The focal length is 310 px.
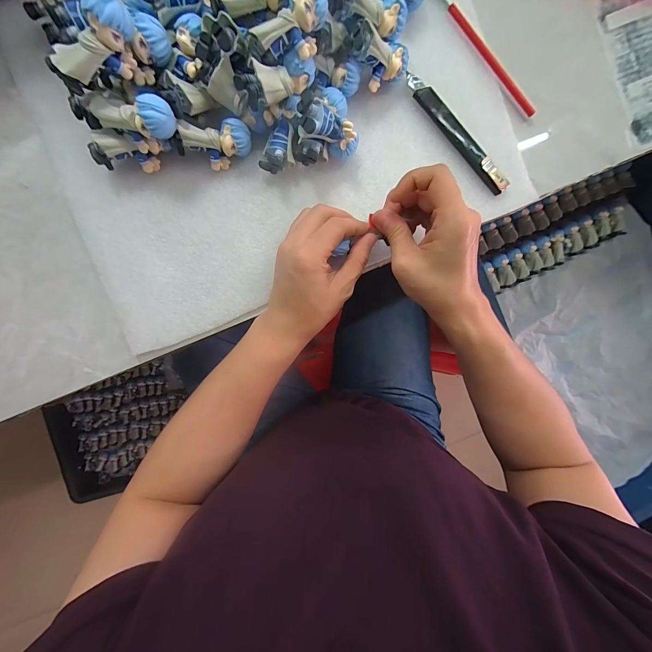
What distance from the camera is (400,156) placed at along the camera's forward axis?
285mm

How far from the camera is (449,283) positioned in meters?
0.224

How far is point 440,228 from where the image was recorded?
21.3 centimetres

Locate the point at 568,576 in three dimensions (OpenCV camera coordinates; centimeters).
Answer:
(13.8, 14.3, 17.4)

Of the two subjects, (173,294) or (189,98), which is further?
(173,294)

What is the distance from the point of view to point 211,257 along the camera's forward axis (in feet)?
0.903

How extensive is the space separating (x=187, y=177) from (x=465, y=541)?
0.343 metres

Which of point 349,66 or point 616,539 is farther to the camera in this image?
point 349,66

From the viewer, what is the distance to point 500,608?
0.505 feet

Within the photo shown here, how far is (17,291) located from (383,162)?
34.4 centimetres

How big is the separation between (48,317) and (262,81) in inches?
10.43

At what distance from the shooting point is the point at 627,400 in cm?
58.8

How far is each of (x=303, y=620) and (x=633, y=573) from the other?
0.191m

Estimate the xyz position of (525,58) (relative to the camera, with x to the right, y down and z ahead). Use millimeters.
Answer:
(197, -264, 302)

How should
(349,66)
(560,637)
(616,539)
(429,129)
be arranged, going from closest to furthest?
1. (560,637)
2. (616,539)
3. (349,66)
4. (429,129)

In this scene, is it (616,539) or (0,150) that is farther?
(0,150)

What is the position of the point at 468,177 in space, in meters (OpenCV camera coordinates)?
(0.136, -0.142, 0.292)

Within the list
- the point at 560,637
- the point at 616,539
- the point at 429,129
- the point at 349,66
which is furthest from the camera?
the point at 429,129

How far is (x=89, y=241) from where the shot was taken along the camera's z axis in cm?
26.3

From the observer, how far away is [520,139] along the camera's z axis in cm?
30.0

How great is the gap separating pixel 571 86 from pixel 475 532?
0.412 meters

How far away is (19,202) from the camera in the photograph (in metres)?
0.264
